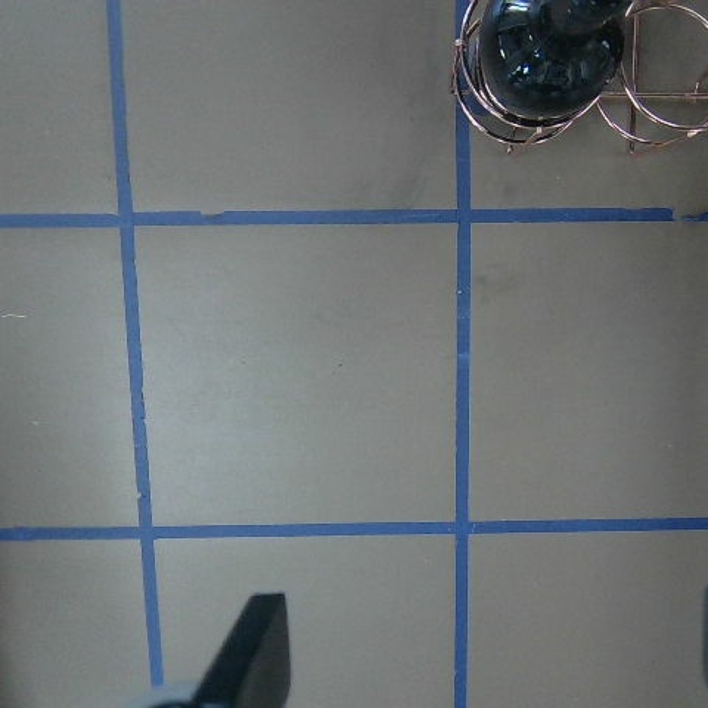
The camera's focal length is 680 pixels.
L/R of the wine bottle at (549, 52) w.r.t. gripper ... right
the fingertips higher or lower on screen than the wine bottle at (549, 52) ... lower
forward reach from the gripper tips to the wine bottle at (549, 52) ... 16 cm
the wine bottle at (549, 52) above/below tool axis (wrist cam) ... up 18 cm
